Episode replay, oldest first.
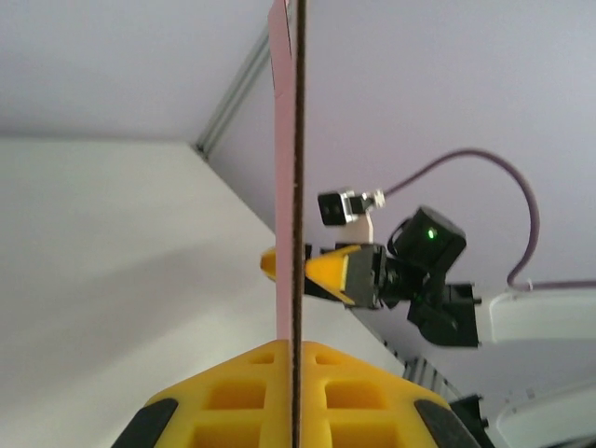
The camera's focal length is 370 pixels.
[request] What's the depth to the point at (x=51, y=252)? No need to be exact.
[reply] 445 mm.
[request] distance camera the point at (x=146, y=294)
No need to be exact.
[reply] 482 mm.
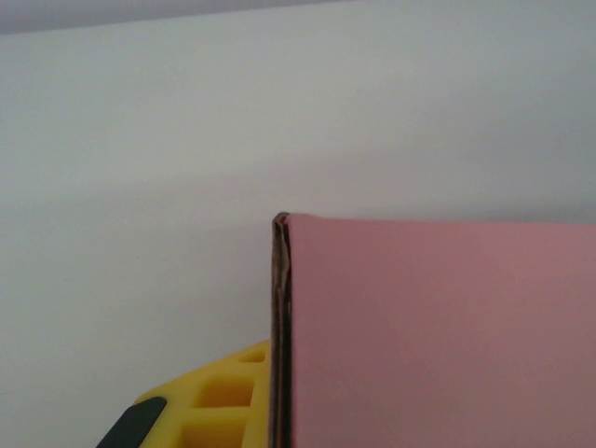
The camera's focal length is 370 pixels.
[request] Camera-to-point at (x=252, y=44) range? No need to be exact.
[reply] 371 mm.
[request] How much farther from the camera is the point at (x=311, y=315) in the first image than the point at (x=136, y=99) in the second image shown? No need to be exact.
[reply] 345 mm.
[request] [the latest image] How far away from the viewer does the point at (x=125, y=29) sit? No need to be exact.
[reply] 385 mm.
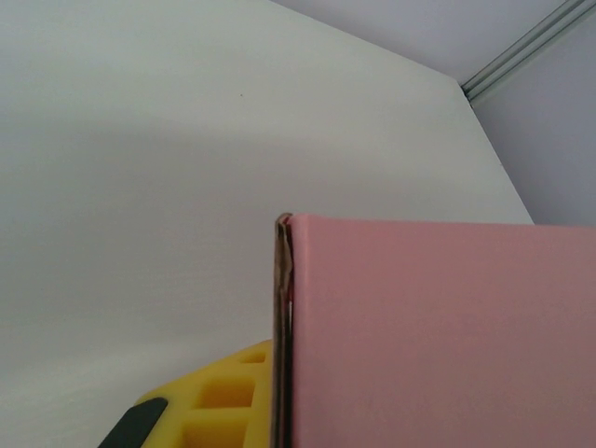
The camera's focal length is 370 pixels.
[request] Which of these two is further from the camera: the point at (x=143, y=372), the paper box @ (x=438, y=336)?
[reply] The point at (x=143, y=372).
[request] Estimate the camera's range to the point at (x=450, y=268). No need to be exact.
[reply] 61 mm.
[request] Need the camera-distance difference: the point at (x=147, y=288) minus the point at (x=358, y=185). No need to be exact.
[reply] -164 mm.
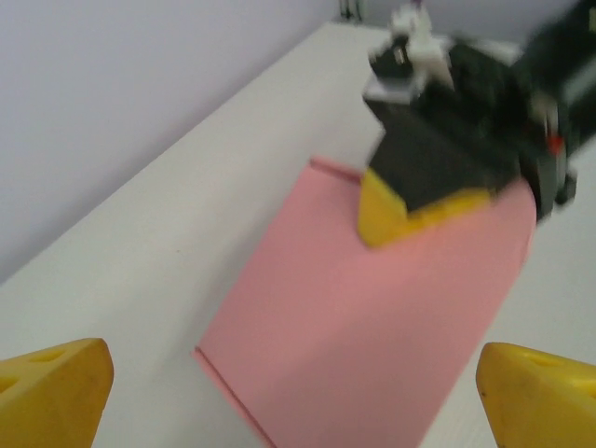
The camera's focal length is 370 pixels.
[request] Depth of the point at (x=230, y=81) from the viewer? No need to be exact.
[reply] 633 mm.
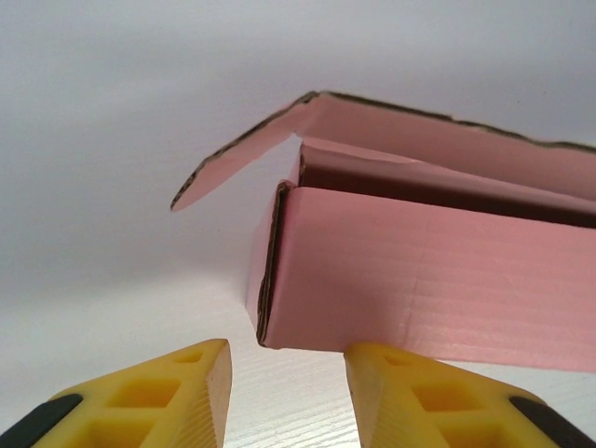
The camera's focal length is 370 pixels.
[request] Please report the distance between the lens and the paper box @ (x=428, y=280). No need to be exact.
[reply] 91 mm.
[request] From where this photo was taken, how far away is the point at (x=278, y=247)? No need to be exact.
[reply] 89 mm.
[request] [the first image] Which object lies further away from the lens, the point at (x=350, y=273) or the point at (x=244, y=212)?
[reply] The point at (x=244, y=212).
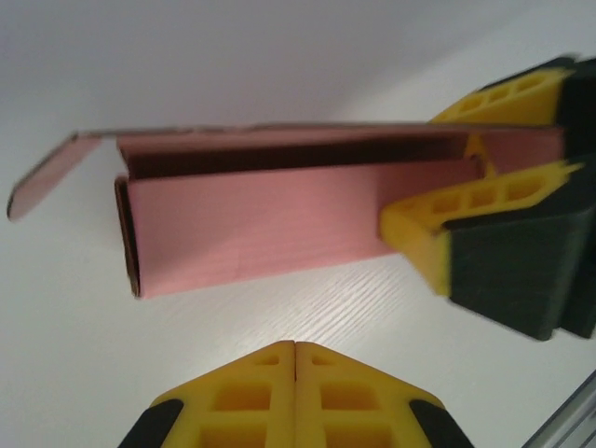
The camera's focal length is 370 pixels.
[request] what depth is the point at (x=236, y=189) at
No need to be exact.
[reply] 123 mm.
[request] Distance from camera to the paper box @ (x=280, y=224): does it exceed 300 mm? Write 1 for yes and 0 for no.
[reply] 0
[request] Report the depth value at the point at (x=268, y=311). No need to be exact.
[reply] 246 mm.
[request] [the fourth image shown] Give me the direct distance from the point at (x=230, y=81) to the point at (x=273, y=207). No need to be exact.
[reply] 316 mm.
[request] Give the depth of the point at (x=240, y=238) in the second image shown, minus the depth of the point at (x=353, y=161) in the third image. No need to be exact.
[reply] -162 mm.
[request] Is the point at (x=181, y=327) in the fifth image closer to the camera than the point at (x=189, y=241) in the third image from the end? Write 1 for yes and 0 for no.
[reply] 1
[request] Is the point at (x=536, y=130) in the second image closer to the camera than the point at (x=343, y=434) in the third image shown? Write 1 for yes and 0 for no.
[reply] 0
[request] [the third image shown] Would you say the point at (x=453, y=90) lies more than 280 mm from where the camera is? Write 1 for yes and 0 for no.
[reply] 1
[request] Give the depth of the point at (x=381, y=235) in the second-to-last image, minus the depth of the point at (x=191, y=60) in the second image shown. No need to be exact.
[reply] -267 mm.
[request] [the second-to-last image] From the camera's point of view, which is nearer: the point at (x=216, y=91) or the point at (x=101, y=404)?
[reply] The point at (x=101, y=404).
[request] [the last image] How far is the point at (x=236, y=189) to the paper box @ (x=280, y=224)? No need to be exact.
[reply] 20 mm.
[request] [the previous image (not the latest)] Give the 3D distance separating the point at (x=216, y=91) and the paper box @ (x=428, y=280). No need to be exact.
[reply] 147 mm.
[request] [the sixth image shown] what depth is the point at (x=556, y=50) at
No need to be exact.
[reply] 339 mm.
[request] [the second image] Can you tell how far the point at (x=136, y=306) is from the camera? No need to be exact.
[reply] 210 mm.
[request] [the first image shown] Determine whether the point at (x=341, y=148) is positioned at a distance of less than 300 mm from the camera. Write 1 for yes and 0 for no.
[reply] 0
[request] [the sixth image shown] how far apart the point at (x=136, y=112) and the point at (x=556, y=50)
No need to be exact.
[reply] 373 mm.
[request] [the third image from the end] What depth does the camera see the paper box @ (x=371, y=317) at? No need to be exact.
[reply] 183 mm.
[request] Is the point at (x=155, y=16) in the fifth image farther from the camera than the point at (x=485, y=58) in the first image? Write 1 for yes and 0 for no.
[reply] 0
